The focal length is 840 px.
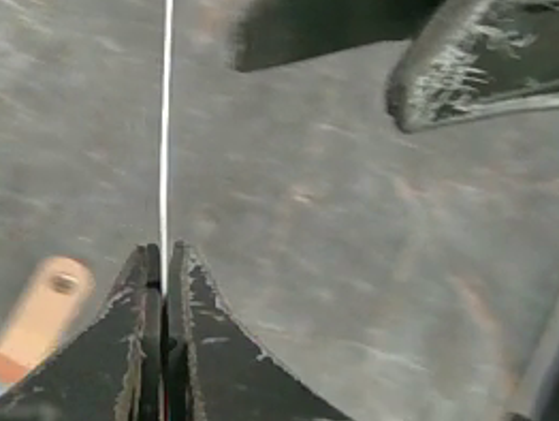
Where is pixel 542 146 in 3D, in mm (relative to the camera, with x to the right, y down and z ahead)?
(180, -45, 600)

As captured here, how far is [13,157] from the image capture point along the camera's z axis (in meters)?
0.412

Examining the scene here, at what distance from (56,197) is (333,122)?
0.628 ft

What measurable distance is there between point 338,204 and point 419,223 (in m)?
0.052

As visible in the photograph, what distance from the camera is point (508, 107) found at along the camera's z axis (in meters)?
0.185

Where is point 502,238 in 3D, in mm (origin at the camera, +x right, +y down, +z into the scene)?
(133, 16, 528)

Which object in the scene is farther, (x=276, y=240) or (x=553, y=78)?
(x=276, y=240)

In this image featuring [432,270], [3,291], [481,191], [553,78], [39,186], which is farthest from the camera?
[481,191]

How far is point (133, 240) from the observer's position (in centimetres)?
41.4

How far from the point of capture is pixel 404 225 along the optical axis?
500mm

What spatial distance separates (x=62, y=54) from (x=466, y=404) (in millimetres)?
288

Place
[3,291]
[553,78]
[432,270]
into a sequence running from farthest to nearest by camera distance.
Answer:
[432,270]
[3,291]
[553,78]

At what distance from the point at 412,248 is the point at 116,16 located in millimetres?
225

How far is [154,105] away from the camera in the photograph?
1.548 feet

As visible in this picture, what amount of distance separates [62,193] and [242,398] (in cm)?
34.5

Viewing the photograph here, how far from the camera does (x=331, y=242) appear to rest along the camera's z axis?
46.8 centimetres

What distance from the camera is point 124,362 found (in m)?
0.093

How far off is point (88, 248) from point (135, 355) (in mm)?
313

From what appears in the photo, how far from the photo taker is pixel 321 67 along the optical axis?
1.810ft

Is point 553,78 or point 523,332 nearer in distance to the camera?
point 553,78

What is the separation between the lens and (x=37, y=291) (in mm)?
357

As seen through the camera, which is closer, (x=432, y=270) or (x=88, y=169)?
(x=88, y=169)

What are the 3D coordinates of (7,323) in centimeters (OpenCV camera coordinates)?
(-12.0, 5.0, 36.1)
